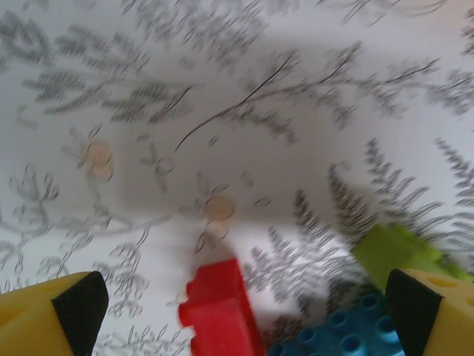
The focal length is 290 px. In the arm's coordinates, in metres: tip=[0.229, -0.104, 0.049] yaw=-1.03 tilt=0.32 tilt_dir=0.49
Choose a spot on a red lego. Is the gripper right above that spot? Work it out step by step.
Red lego: pixel (222, 315)
Where the gripper would land: (242, 243)
Offset right in the image ≈ -0.008 m
Offset up in the image ≈ -0.016 m
Image right, in the arm's axes = (cos(yaw), sin(yaw)) = (cos(-1.03), sin(-1.03)) = (0.515, -0.857)
Image up, in the arm's axes = (-sin(yaw), cos(yaw)) = (0.857, 0.515)
Move = offset right × image right + offset up × image up = -0.008 × (0.515, -0.857) + (-0.016) × (0.857, 0.515) = (-0.018, -0.001) m
Target = tip + move = (0.229, -0.104) + (-0.018, -0.001) = (0.211, -0.105) m
Distance to move = √((-0.018)² + (-0.001)²) = 0.018 m
Lined up (within 0.02 m)? 0.018 < 0.02, so yes
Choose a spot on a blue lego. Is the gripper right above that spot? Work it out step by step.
Blue lego: pixel (341, 334)
Where the gripper would land: (242, 243)
Offset right in the image ≈ 0.041 m
Offset up in the image ≈ -0.036 m
Image right, in the arm's axes = (cos(yaw), sin(yaw)) = (cos(-1.03), sin(-1.03)) = (0.515, -0.857)
Image up, in the arm's axes = (-sin(yaw), cos(yaw)) = (0.857, 0.515)
Move = offset right × image right + offset up × image up = 0.041 × (0.515, -0.857) + (-0.036) × (0.857, 0.515) = (-0.010, -0.054) m
Target = tip + move = (0.229, -0.104) + (-0.010, -0.054) = (0.219, -0.158) m
Distance to move = √((-0.010)² + (-0.054)²) = 0.055 m
Lined up (within 0.02 m)? 0.055 ≥ 0.02, so no
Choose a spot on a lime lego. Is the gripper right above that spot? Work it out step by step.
Lime lego: pixel (395, 252)
Where the gripper would land: (242, 243)
Offset right in the image ≈ 0.059 m
Offset up in the image ≈ 0.003 m
Image right, in the arm's axes = (cos(yaw), sin(yaw)) = (cos(-1.03), sin(-1.03)) = (0.515, -0.857)
Image up, in the arm's axes = (-sin(yaw), cos(yaw)) = (0.857, 0.515)
Move = offset right × image right + offset up × image up = 0.059 × (0.515, -0.857) + 0.003 × (0.857, 0.515) = (0.033, -0.049) m
Target = tip + move = (0.229, -0.104) + (0.033, -0.049) = (0.262, -0.153) m
Distance to move = √(0.033² + (-0.049)²) = 0.059 m
Lined up (within 0.02 m)? 0.059 ≥ 0.02, so no
